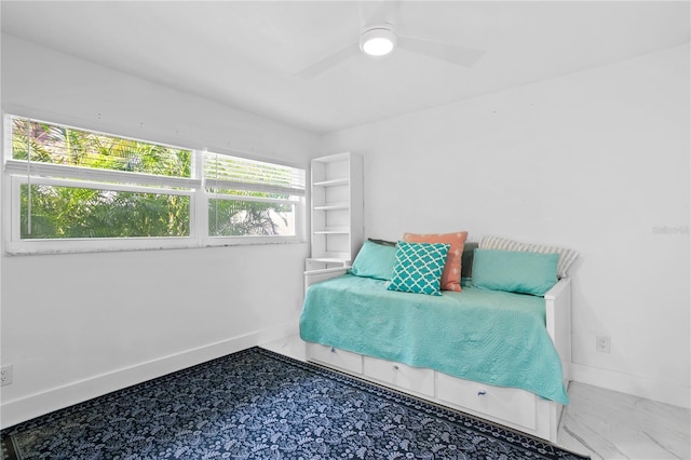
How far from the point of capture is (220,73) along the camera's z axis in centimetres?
249

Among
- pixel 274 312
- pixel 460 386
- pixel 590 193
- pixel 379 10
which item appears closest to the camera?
pixel 379 10

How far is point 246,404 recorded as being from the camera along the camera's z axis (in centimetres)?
214

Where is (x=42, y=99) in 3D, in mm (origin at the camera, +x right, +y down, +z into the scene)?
(-1870, -803, 2119)

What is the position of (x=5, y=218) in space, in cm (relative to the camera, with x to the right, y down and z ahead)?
(-197, -7, 199)

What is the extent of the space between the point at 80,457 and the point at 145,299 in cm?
109

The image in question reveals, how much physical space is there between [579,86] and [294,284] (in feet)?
9.98

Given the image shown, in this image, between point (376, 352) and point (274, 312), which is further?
point (274, 312)

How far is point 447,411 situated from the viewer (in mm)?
2070

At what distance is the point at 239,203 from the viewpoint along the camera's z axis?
3.29 meters

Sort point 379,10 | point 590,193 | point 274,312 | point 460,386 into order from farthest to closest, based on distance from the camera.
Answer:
point 274,312 > point 590,193 > point 460,386 > point 379,10

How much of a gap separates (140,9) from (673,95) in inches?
125

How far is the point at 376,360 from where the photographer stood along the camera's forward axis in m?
2.46

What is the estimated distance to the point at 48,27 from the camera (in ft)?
6.34

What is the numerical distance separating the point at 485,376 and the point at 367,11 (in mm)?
2010

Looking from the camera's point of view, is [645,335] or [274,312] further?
[274,312]

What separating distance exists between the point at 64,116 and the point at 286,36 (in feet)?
4.99

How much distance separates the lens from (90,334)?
2.28 m

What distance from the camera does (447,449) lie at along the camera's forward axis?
1698 mm

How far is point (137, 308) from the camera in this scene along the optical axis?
8.23 feet

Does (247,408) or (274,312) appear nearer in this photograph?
(247,408)

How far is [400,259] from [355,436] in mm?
1243

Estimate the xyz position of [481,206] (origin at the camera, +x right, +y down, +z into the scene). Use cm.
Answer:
(117, -20, 295)
